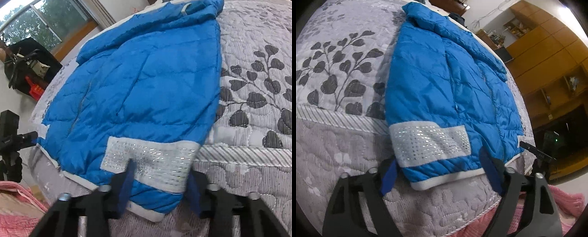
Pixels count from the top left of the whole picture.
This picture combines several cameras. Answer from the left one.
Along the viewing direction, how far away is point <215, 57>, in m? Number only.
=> 0.134
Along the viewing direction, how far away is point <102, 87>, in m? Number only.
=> 0.218
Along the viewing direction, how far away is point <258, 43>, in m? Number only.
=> 0.136
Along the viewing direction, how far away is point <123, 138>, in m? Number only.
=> 0.142
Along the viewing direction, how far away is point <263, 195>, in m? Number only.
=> 0.067
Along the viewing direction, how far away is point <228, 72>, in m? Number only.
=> 0.141
